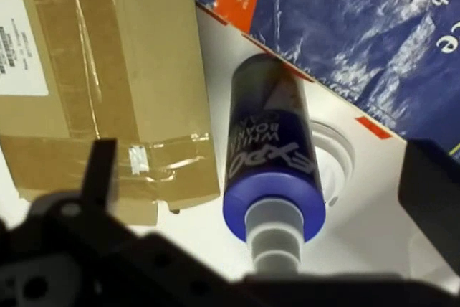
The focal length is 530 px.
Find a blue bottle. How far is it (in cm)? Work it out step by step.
Pixel: (271, 148)
Endpoints: (225, 163), (317, 163)
Span in pixels = 317 - 225 = 92 px
Actual span ≈ 4.7 cm
Depth = focal length · actual span / span in pixels = 530 · 4.7 / 92 = 27.1 cm
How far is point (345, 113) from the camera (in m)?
0.38
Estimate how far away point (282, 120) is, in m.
0.29
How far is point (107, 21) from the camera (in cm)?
30.9
